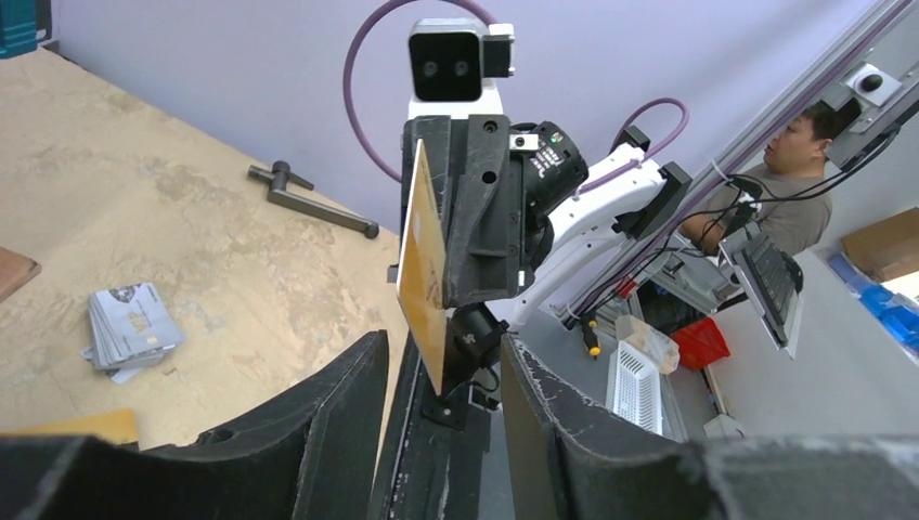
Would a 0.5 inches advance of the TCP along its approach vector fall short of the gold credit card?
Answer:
Yes.
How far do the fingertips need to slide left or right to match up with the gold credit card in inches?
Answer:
0.2 inches to the left.
